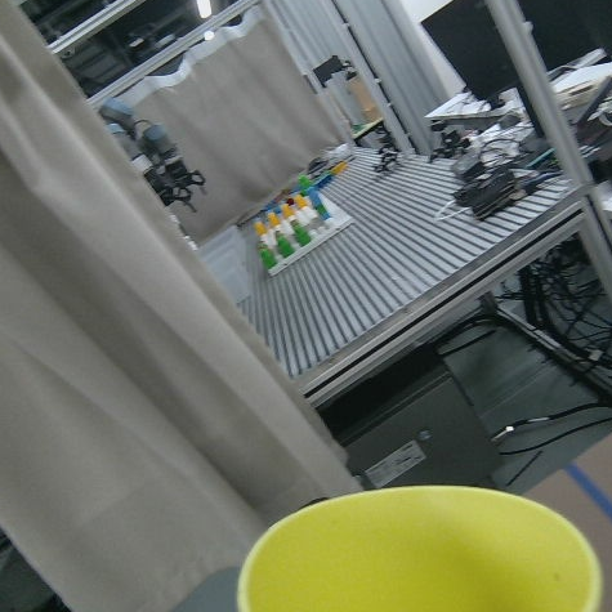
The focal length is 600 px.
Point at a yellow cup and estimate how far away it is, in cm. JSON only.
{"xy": [427, 548], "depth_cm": 17.1}
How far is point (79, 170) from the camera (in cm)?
65.1
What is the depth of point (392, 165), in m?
1.90
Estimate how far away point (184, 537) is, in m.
0.80
